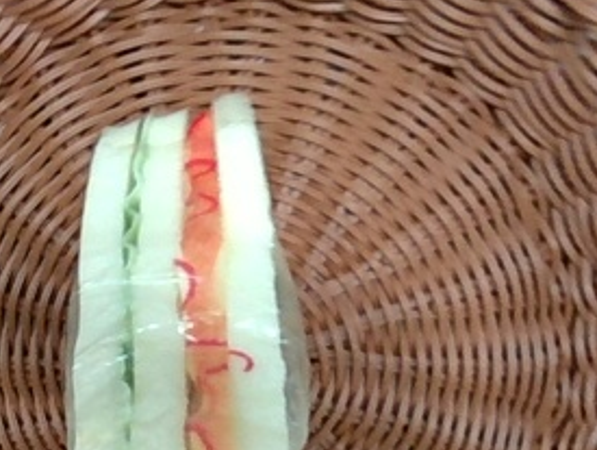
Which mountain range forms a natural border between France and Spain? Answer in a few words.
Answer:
The Pyrenees
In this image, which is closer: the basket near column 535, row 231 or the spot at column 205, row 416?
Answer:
the spot at column 205, row 416
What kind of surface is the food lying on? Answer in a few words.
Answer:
Brown woven wicker
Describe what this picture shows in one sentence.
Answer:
A plastic-wrapped sandwich, with pale bread and layers of green and orange-red filling, lies on brown woven wicker.
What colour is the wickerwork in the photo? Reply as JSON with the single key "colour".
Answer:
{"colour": "brown"}
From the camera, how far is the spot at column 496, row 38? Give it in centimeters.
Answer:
25.1cm
